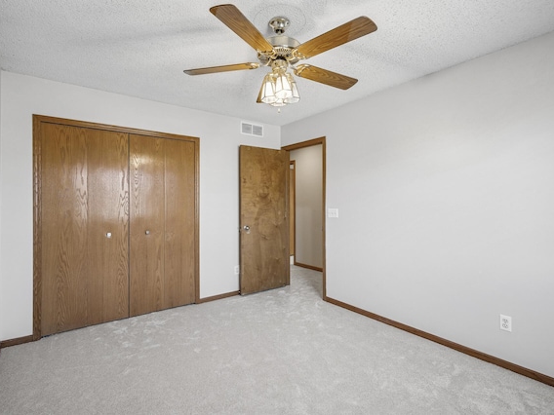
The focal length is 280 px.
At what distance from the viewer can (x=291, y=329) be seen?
2.80m

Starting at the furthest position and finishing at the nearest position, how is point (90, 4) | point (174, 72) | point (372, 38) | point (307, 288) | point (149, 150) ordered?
point (307, 288) → point (149, 150) → point (174, 72) → point (372, 38) → point (90, 4)

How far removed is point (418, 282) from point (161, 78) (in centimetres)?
314

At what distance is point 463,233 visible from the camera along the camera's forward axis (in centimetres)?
247

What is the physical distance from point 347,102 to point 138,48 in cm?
229

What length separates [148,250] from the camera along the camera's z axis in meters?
3.17

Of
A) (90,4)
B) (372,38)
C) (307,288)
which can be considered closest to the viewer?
(90,4)

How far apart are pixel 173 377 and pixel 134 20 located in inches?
97.0

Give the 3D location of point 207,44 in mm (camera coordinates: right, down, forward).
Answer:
(-522, -1216, 2082)

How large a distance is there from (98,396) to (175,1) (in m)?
2.51

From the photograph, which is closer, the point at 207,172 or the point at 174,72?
the point at 174,72

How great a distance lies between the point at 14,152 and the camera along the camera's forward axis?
2.45 meters

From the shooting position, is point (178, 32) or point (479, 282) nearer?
point (178, 32)

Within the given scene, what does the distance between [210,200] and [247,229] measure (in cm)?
65

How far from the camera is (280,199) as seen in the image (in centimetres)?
423

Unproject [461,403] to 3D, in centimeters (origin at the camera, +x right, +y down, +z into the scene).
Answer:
(115, 123, 180)

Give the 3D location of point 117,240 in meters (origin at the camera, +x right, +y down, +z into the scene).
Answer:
(-1.72, 0.35, 2.97)

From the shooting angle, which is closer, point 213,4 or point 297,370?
point 213,4

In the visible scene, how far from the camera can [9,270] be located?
243 cm

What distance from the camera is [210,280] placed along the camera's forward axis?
3.65 metres

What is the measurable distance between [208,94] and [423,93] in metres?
2.16

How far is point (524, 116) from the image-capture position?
2.15 m

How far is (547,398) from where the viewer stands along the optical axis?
6.14 feet
